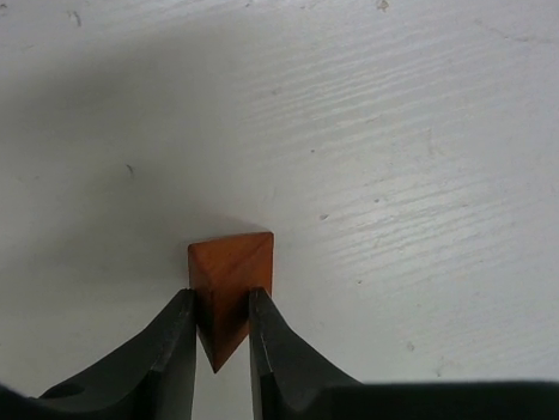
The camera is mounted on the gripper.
Operator: How much more distant from the viewpoint is the point at (449, 359) than the point at (443, 96) (millimeters)? Leave out the unit.
Robot: 37
